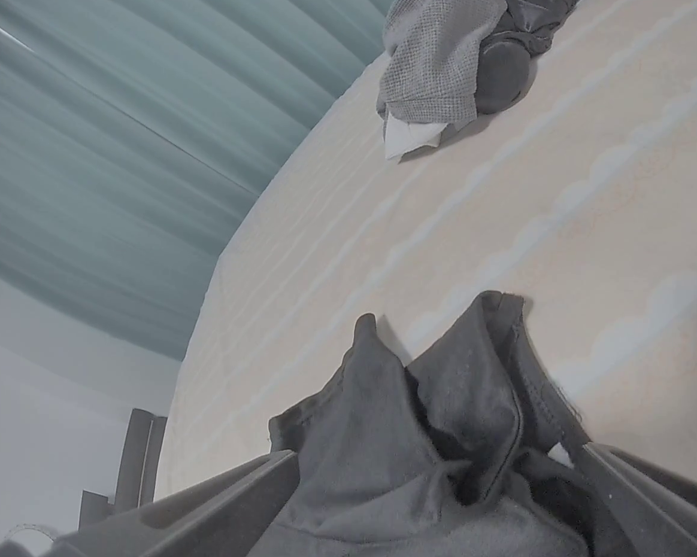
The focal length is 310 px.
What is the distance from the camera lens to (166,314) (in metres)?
2.101

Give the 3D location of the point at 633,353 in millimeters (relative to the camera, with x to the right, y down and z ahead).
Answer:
(104, 27, 81)

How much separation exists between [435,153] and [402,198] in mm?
54

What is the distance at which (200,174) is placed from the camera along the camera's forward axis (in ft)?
4.906

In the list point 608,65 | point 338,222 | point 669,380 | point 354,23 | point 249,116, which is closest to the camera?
point 669,380

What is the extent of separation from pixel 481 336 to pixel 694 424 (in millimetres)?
92

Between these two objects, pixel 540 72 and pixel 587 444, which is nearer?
pixel 587 444

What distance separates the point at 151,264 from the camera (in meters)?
1.816

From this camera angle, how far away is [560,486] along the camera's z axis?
2.91 inches

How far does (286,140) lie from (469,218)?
1.411 metres

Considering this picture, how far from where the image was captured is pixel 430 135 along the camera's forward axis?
9.90 inches

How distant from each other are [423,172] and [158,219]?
5.806 ft

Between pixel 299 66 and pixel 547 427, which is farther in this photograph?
pixel 299 66

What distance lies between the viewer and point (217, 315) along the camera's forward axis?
812mm

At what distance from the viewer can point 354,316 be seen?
252 mm

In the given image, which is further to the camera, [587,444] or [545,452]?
[545,452]

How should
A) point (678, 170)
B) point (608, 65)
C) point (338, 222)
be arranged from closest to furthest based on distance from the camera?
point (678, 170) → point (608, 65) → point (338, 222)

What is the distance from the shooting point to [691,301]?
68 millimetres

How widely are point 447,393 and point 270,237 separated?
60.6 centimetres

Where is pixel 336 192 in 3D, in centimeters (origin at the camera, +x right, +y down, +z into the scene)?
(-2.0, -12.2, 44.5)

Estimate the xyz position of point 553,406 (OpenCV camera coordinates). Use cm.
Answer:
(7.9, 5.1, 9.8)

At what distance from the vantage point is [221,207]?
1.619 metres

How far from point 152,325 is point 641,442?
260.4cm
